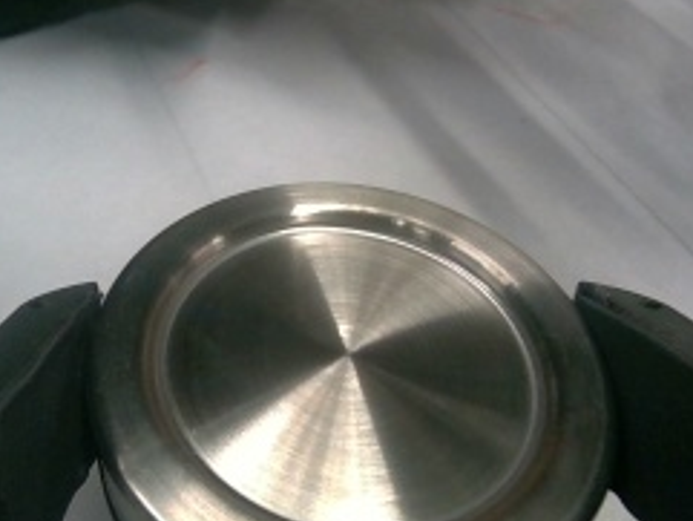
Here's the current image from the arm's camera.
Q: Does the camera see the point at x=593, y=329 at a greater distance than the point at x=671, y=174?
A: No
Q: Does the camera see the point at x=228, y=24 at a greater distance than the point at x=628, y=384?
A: Yes
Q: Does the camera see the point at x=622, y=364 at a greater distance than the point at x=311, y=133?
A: No
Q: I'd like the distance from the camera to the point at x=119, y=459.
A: 6.7 centimetres
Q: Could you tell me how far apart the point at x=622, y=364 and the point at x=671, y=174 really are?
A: 9.5 centimetres
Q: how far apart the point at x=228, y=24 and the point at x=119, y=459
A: 15.0 centimetres
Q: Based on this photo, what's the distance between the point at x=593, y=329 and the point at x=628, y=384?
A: 0.9 centimetres
